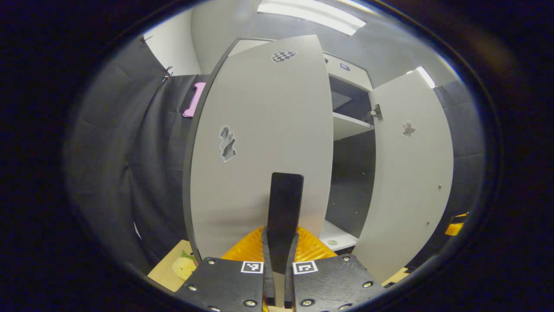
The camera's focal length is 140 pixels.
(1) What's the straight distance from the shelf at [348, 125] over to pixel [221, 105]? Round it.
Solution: 37 cm.
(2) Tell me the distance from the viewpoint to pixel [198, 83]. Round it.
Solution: 70 cm.
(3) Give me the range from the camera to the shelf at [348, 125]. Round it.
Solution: 39 cm.
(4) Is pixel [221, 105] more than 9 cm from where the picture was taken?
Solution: Yes.
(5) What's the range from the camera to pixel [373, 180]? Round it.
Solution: 36 cm.
